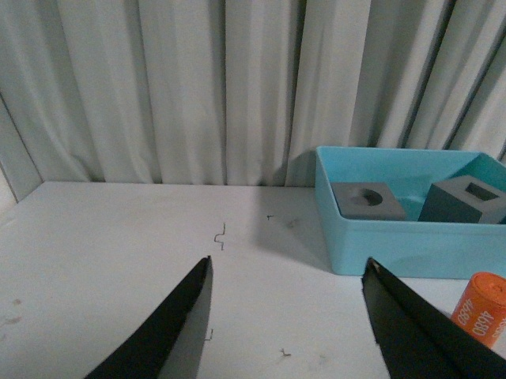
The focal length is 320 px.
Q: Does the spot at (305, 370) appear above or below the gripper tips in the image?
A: below
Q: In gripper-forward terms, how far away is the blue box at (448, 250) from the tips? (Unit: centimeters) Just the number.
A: 23.6
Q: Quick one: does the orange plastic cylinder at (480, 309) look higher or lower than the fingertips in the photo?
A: lower
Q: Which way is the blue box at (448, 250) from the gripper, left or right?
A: right
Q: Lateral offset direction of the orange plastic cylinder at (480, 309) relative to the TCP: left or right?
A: right
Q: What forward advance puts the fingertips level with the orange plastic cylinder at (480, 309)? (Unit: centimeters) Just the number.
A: 14.2
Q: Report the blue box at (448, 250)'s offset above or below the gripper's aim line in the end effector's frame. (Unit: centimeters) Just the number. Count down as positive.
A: 19.7
